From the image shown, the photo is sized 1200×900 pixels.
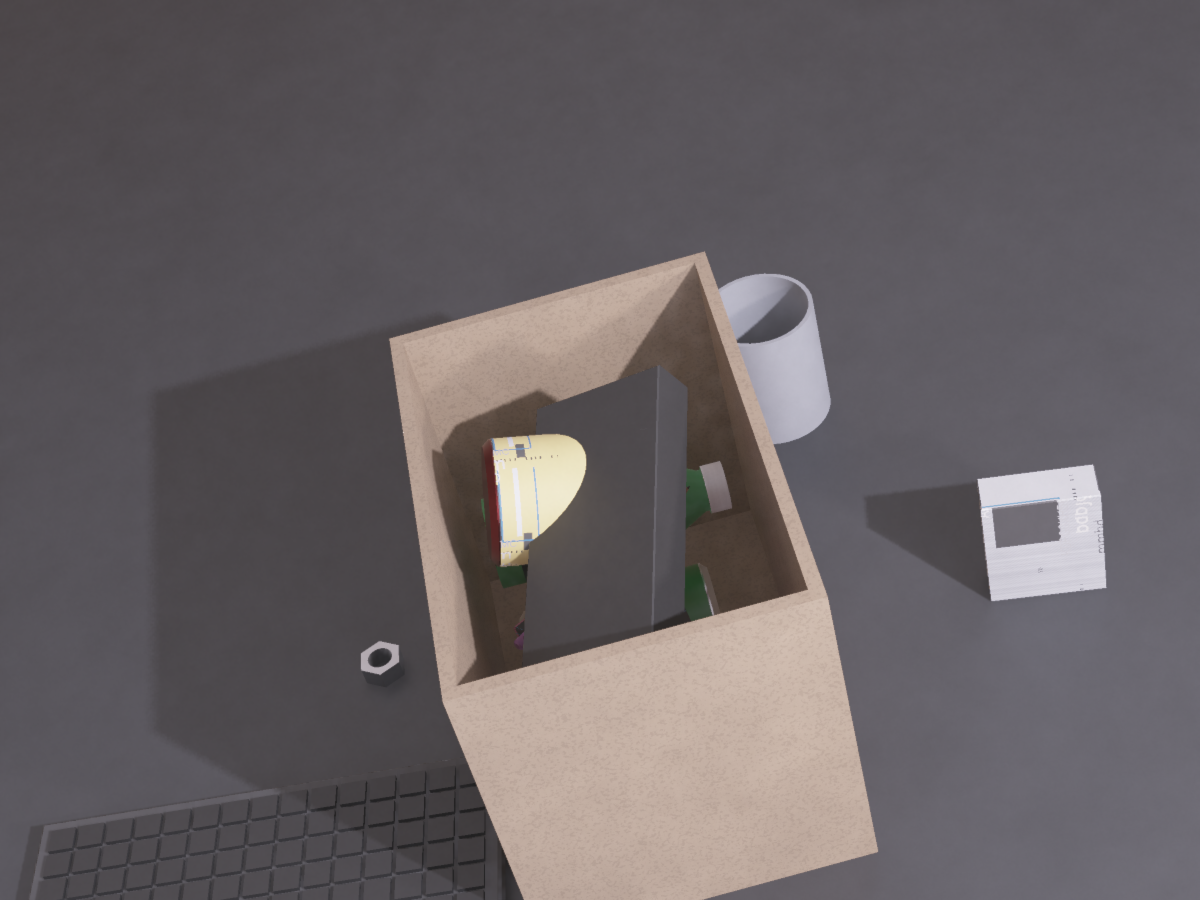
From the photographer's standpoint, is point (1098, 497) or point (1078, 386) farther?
point (1078, 386)

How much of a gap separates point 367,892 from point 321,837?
55 mm

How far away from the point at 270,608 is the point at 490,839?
0.287m

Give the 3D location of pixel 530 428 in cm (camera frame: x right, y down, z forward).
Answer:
(-4.4, -1.4, 129.4)

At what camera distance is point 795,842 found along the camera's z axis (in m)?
1.141

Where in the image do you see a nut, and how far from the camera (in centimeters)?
(379, 657), 134.4 centimeters

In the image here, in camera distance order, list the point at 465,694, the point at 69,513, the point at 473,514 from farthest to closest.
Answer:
the point at 69,513
the point at 473,514
the point at 465,694

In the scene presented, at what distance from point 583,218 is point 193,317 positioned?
1.093 ft

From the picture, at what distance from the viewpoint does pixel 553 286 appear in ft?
5.262

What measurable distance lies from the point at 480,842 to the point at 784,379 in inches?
15.26

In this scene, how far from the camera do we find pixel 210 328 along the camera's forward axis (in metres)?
1.659

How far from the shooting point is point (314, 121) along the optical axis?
185.6 centimetres

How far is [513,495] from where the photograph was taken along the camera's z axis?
3.718ft

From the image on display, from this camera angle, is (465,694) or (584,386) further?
(584,386)

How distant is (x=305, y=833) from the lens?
123.9 cm

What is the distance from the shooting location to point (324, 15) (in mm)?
1995

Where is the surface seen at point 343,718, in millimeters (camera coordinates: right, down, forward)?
(-167, 175, 1319)

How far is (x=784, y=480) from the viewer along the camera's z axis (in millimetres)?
1078
